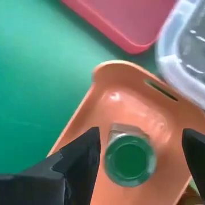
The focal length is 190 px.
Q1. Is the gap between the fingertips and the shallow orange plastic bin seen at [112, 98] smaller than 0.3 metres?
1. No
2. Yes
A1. 2

